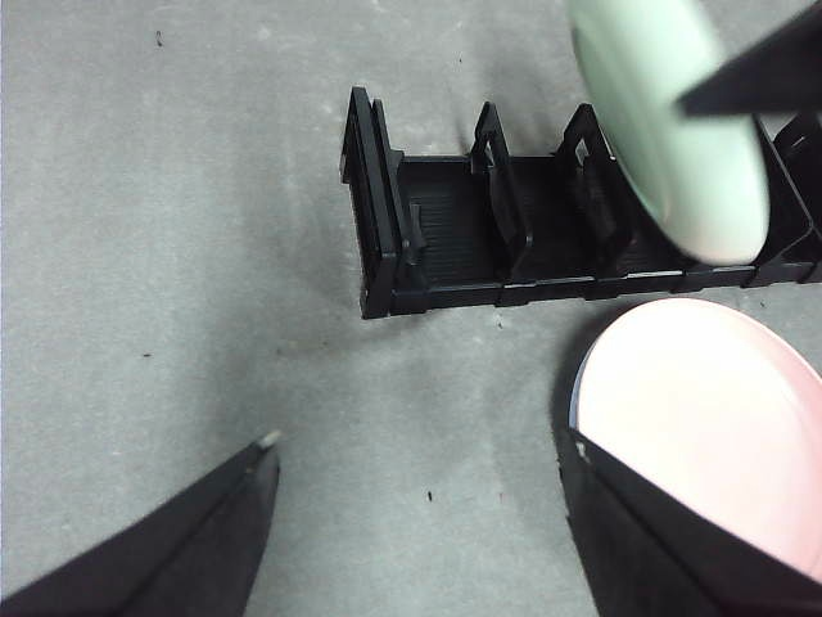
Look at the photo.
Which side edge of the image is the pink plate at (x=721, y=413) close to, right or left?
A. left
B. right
B

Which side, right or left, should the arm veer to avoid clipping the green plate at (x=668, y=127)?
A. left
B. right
A

